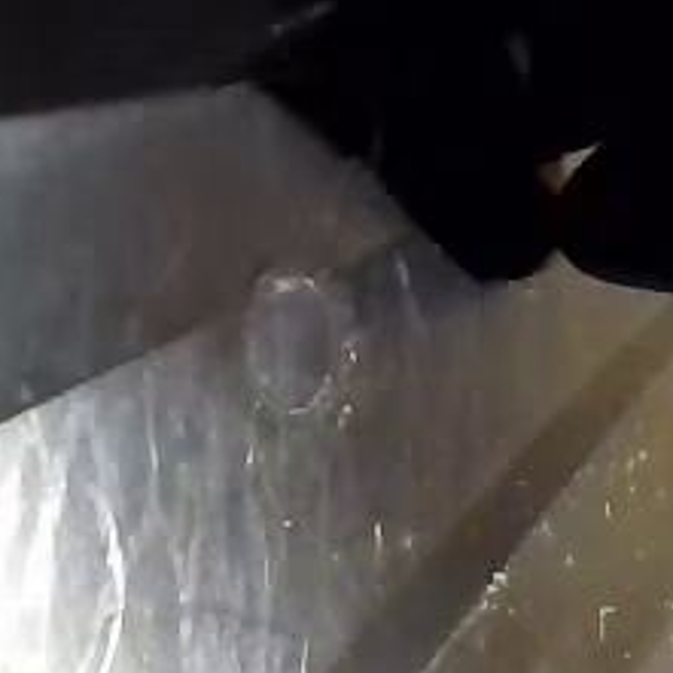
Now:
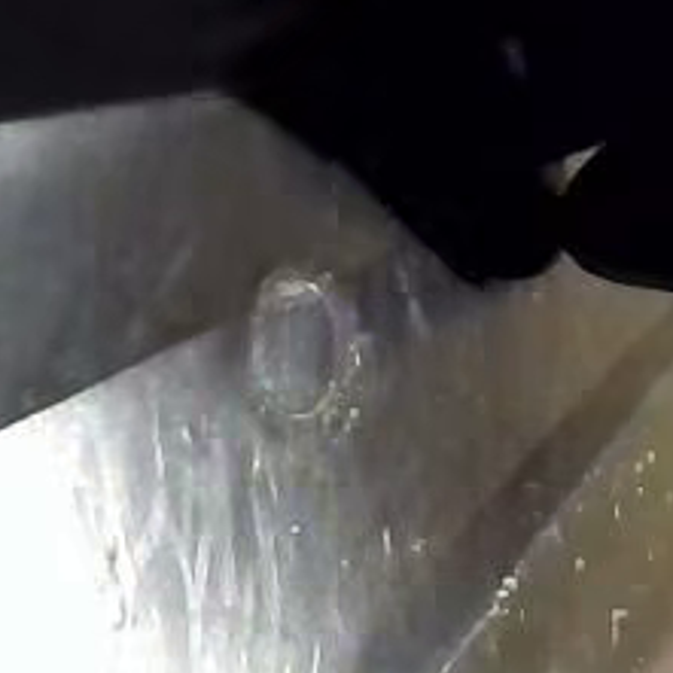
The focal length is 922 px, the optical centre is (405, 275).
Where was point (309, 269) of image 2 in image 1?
moved
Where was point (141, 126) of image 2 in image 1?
moved
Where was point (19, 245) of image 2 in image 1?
moved
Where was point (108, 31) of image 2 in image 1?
on the gripper
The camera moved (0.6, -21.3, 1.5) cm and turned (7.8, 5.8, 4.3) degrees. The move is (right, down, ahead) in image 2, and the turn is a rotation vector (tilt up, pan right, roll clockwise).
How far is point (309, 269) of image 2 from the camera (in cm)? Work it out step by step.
Same point in image 1: it moved, so can't triangulate
Estimated depth ≈ 8.4 cm
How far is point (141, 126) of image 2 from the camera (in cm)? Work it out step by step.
Same point in image 1: it moved, so can't triangulate
Estimated depth ≈ 7.3 cm
